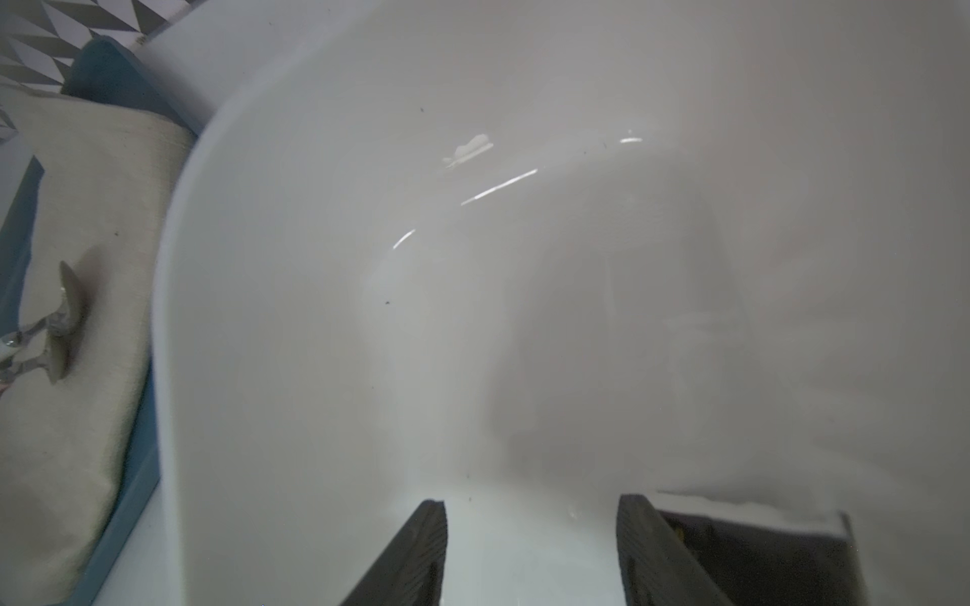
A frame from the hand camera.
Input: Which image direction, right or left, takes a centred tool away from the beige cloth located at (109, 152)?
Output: right
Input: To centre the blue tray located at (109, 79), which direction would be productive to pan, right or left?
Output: left
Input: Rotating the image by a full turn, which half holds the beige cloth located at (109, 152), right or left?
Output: left
